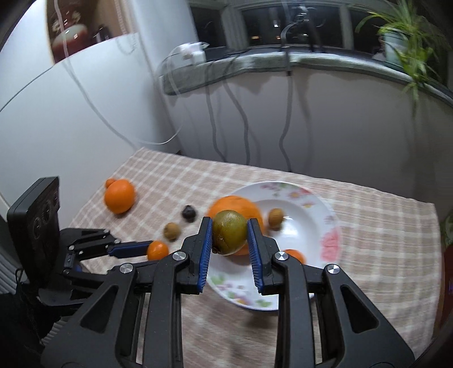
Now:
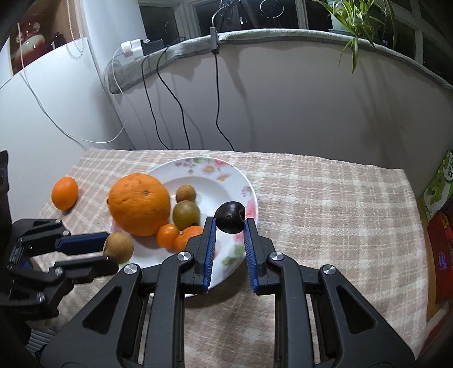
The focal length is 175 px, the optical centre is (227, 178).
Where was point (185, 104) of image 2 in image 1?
[248, 118]
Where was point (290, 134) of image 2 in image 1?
[343, 157]
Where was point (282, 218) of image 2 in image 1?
[348, 241]
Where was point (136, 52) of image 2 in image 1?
[197, 57]
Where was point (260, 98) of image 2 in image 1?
[322, 122]
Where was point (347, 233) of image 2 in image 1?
[391, 256]
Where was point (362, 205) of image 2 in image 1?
[402, 233]
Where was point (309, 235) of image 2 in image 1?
[366, 255]
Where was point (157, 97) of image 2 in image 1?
[218, 106]
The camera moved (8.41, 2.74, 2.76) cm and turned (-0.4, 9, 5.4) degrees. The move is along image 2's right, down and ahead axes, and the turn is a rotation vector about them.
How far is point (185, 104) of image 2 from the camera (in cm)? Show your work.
Match in image 1: (248, 118)
Lens distortion: too large to triangulate
Depth by eye ≈ 44.8 cm
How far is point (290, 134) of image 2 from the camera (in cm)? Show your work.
Match in image 1: (343, 157)
Lens distortion: too large to triangulate
Depth by eye ≈ 41.7 cm
